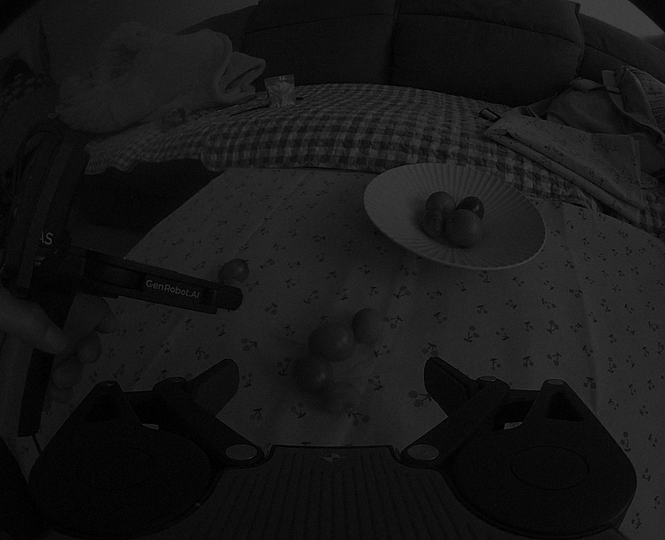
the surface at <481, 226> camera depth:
12 in
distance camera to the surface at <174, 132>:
28 in
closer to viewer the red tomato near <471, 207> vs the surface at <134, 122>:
The red tomato near <471, 207>
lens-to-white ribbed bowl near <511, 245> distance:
11 in
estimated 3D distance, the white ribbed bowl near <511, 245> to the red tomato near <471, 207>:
3 in
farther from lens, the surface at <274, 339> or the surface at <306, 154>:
The surface at <306, 154>
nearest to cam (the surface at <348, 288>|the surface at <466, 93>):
The surface at <348, 288>
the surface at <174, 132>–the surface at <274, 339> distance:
30 in
